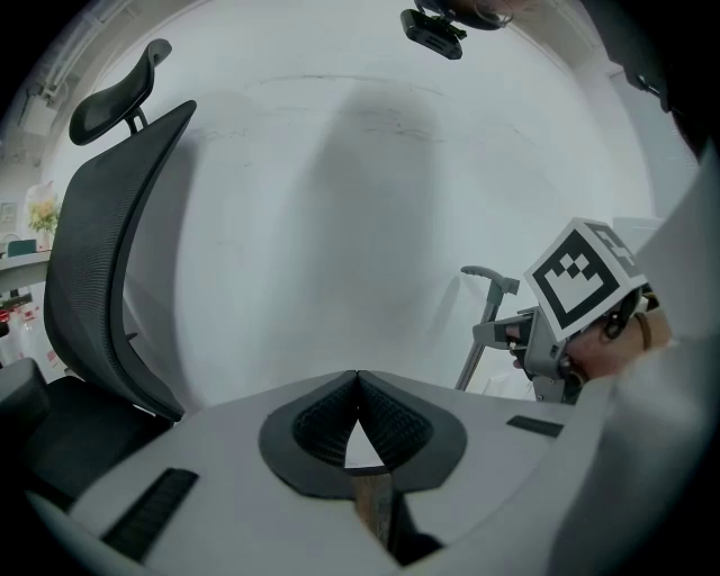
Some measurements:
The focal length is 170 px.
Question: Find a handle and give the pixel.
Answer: column 474, row 359

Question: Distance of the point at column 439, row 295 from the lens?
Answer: 28.8 cm

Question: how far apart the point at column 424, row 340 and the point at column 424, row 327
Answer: 2.6 cm

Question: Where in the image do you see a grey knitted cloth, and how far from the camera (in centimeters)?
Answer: Not found

